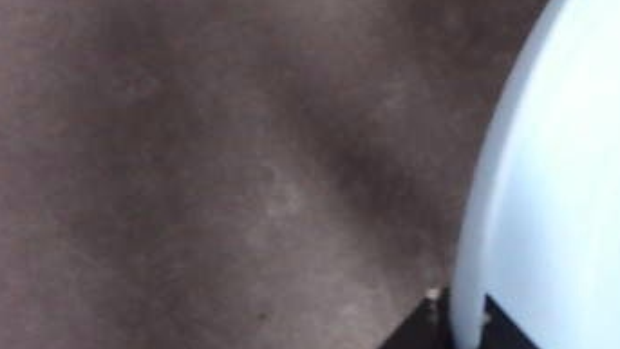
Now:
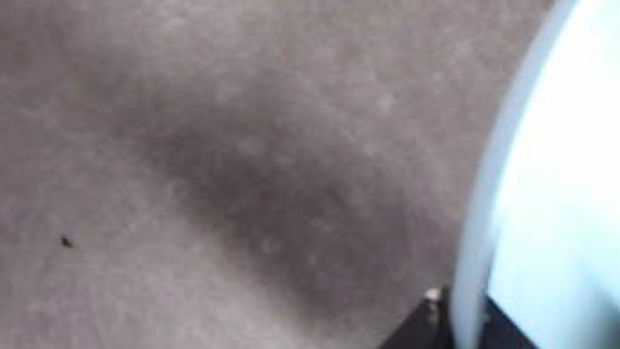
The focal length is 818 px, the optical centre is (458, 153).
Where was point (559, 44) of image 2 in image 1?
moved
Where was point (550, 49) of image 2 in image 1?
moved
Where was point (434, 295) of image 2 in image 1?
on the gripper
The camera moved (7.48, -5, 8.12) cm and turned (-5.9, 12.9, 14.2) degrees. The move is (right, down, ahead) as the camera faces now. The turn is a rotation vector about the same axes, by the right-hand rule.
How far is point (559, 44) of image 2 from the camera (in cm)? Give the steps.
In image 1: it moved, so can't triangulate
Depth by eye: about 13.0 cm
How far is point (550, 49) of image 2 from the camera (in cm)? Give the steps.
In image 1: it moved, so can't triangulate
Depth by eye: about 12.9 cm
